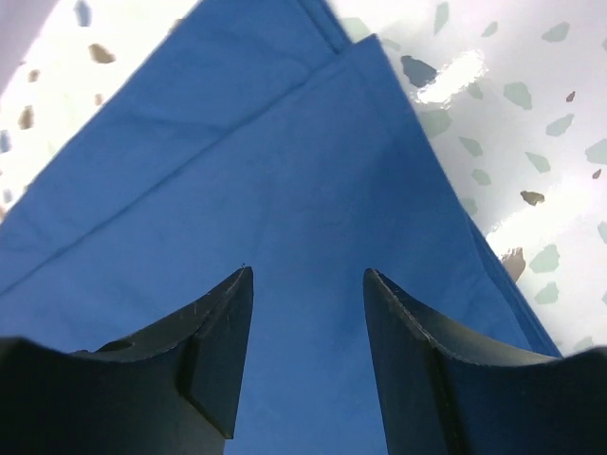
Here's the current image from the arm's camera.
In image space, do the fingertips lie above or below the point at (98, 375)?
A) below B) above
B
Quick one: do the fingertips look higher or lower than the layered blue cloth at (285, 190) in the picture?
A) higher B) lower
B
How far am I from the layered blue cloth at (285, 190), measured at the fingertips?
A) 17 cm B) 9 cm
B
